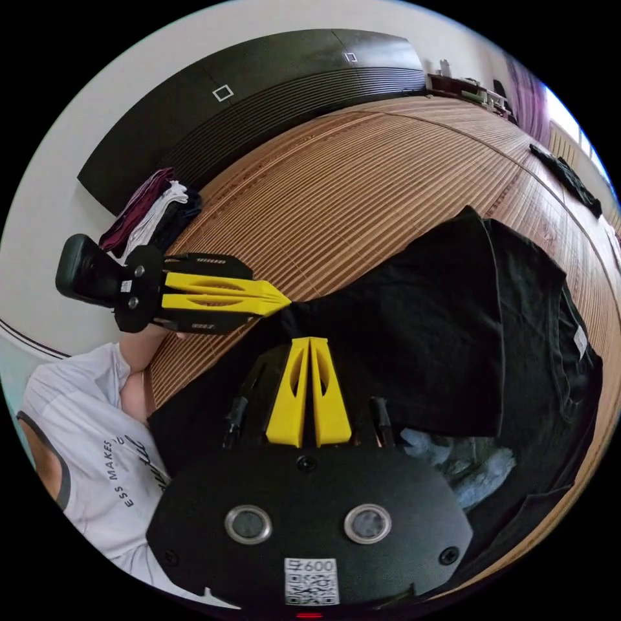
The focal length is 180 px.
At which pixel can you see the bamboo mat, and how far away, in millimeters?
[362,181], 329 millimeters

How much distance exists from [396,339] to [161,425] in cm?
51.5

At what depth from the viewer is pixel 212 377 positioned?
289mm

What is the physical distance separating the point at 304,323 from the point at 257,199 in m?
0.405

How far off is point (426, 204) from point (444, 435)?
37.4 cm

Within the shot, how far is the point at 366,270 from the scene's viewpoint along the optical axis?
0.880ft

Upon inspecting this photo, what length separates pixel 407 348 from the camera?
0.198m

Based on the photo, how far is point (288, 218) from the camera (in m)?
0.361

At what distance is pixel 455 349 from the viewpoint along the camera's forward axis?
6.92 inches

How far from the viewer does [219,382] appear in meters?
0.279

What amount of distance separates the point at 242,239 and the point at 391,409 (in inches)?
17.45

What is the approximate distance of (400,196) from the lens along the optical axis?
28.5 cm

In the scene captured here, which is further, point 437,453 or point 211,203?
point 211,203

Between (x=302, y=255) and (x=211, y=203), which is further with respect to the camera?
(x=211, y=203)

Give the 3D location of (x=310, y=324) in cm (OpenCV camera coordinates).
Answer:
(0.2, 0.8, 25.1)

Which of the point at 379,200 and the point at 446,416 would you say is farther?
the point at 379,200

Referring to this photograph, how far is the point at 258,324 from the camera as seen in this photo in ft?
0.938

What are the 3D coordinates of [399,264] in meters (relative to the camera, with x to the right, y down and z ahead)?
(0.127, -0.076, 0.231)
